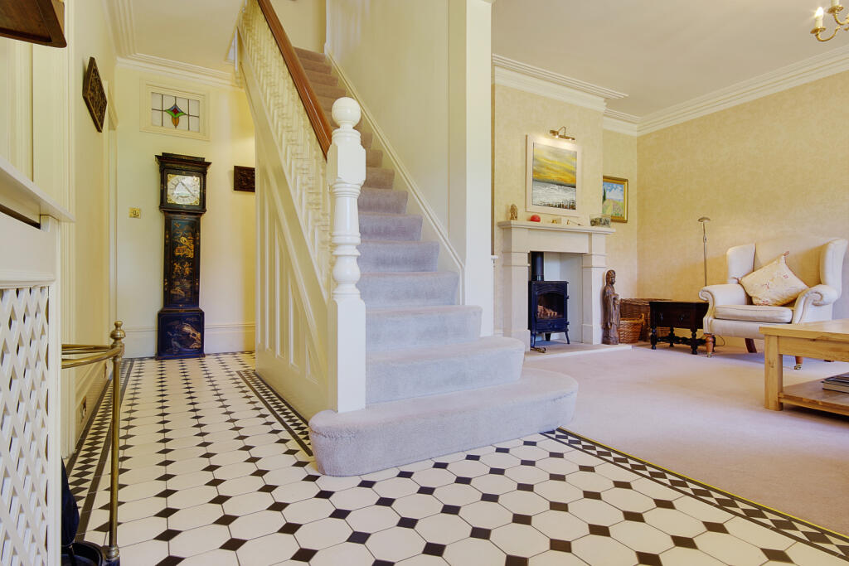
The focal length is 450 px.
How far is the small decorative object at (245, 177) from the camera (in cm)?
471.3
